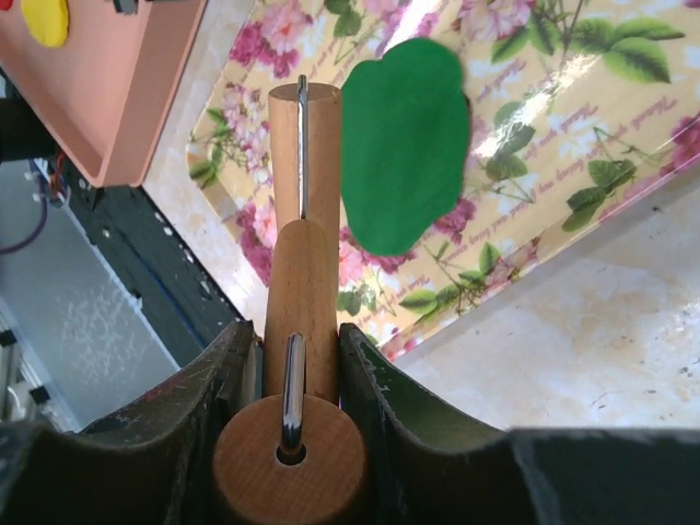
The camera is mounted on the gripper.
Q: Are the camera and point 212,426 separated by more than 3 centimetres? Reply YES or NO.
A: YES
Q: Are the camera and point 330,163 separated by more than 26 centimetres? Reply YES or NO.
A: NO
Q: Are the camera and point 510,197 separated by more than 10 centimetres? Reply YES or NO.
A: YES
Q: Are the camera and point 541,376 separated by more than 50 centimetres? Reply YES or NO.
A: NO
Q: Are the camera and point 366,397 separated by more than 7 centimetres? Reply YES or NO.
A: YES
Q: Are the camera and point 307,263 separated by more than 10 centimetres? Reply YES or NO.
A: YES
